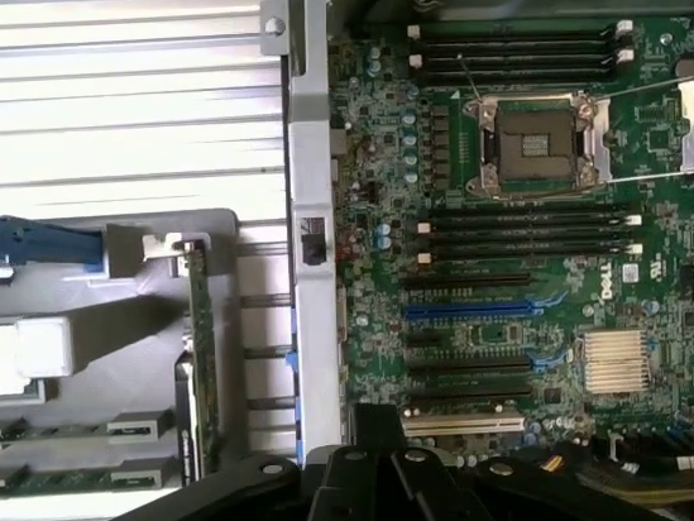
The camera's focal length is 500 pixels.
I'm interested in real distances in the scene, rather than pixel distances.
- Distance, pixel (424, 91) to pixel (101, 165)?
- About 24.7 cm, straight-line.
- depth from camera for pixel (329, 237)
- 20.7 cm from the camera.
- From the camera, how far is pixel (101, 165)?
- It's roughly 37.4 cm from the lens.
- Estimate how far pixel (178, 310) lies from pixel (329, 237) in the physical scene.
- roughly 20.3 cm
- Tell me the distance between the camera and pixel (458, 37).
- I'd say 35.6 cm.
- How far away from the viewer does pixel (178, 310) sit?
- 36.6 cm or so.
